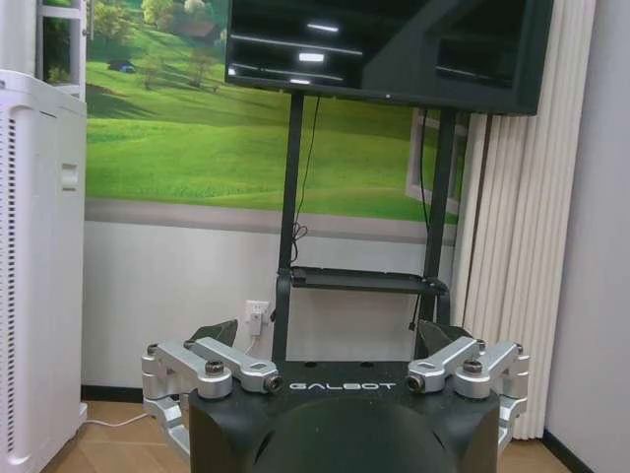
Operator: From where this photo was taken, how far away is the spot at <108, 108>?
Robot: 1.35 m.
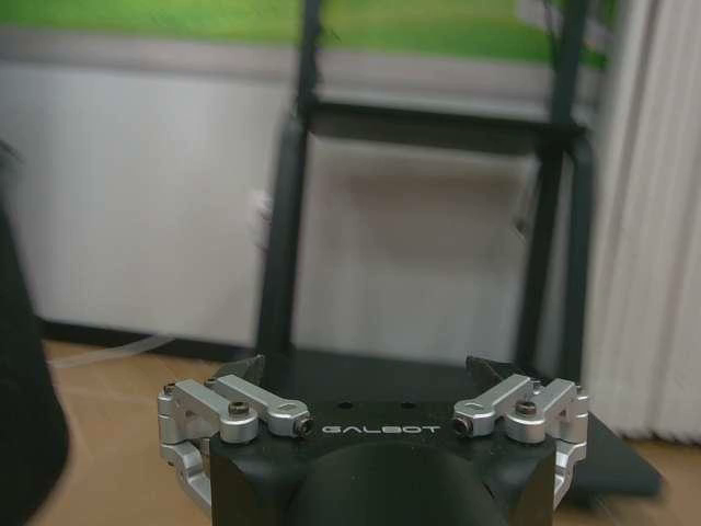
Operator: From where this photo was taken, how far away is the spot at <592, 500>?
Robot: 0.66 m.
